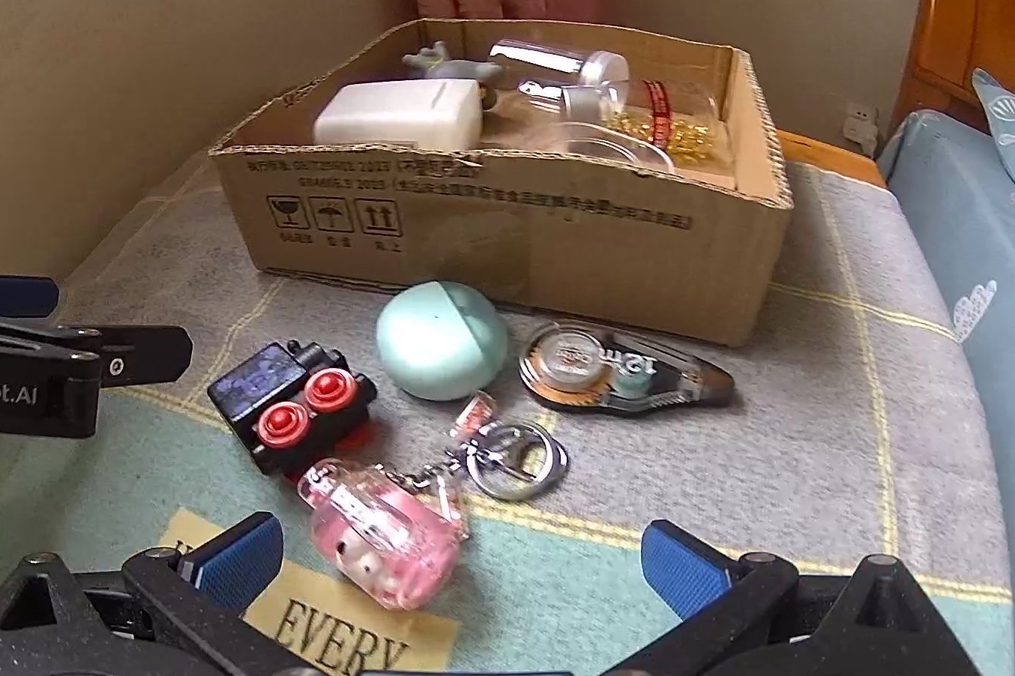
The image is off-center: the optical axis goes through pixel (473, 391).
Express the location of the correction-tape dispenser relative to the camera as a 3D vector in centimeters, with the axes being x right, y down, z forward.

(6.1, -0.8, 20.7)

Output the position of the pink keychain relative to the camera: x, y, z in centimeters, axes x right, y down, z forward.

(-2.1, 4.3, 15.4)

